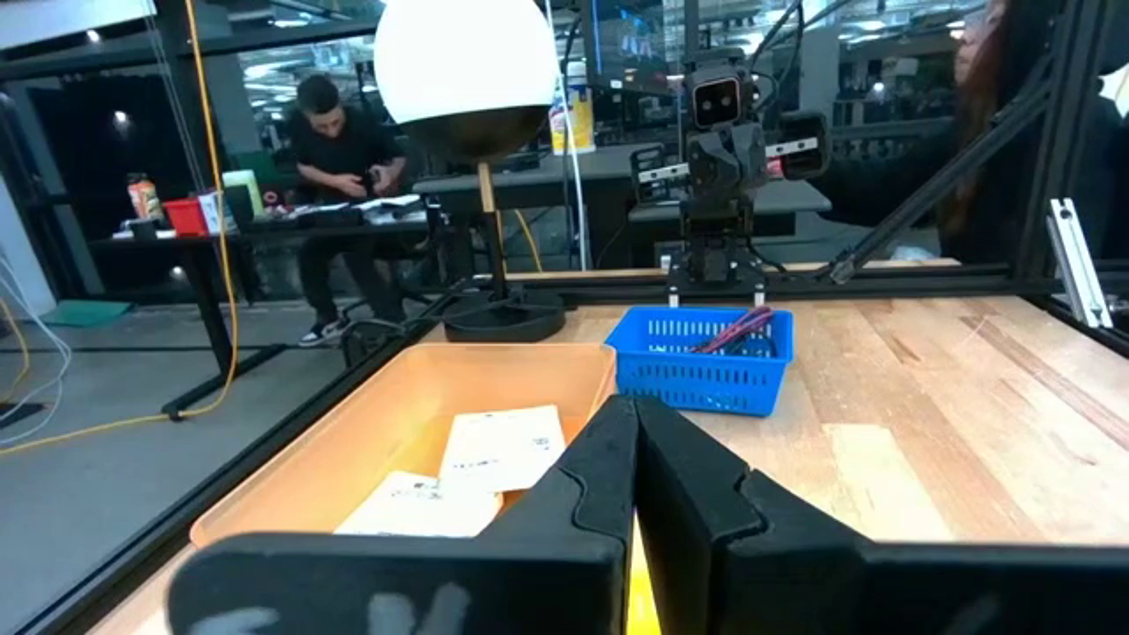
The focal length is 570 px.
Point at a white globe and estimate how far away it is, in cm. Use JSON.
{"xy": [464, 52], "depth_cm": 56.7}
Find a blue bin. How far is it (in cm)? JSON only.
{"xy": [715, 381], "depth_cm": 46.2}
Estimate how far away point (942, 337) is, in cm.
58.6
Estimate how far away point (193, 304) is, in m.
4.262
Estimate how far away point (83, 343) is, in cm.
368.2
